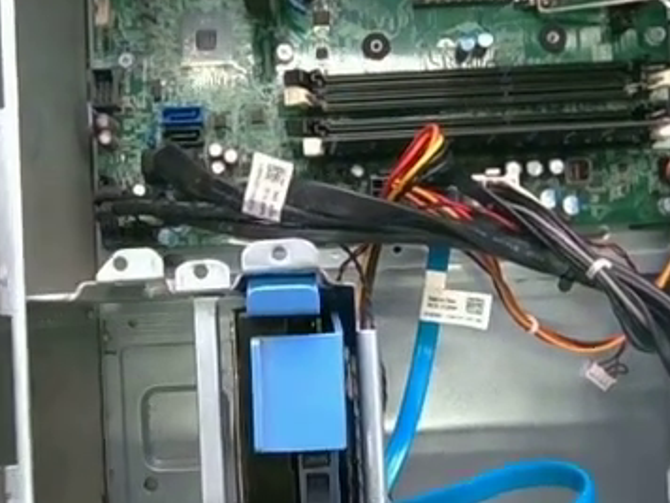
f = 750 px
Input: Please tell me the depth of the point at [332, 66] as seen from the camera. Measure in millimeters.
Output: 317 millimeters
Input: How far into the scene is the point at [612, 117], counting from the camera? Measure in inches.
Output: 12.3 inches
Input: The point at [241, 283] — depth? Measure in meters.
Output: 0.172 meters
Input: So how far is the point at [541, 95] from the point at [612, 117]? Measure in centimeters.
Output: 3.0 centimeters
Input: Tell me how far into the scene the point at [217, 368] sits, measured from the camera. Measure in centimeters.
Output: 17.1 centimeters
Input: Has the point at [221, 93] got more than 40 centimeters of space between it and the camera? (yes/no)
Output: no
